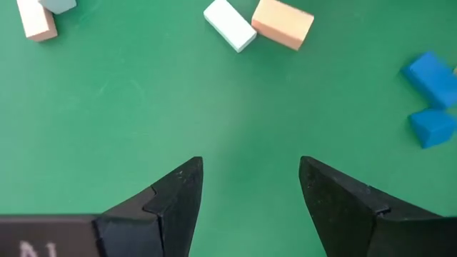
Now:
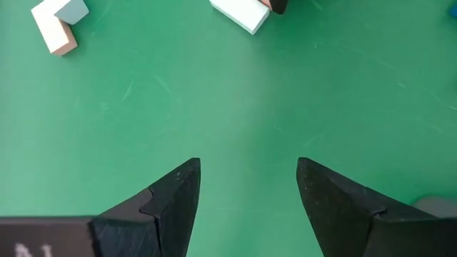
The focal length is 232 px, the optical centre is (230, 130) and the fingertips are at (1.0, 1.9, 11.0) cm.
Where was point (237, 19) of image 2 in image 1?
[226, 36]
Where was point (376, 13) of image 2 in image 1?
[346, 55]
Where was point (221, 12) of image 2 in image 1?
[213, 27]
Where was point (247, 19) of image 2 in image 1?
[235, 38]
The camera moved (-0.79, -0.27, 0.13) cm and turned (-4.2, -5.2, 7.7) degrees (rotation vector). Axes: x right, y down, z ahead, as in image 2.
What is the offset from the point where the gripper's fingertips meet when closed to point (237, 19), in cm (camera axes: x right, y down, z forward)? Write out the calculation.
Same point in image 1: (226, 36)
Lens distortion: small
Corrected for the turn = (226, 36) rotated by (4.2, 5.2, -7.7) degrees = (233, 16)
Parallax in x = 233 - 237 = -4 px, too small to triangulate
Depth: about 25.3 cm
Right of the camera: about 0.8 cm
Down from the camera: about -12.3 cm
From the fingertips = (right, down, depth) - fingertips = (0.8, -12.3, 25.3) - (1.0, 1.9, 11.0) = (-0.2, -14.2, 14.3) cm
If I closed now, would that point be between the fingertips? no
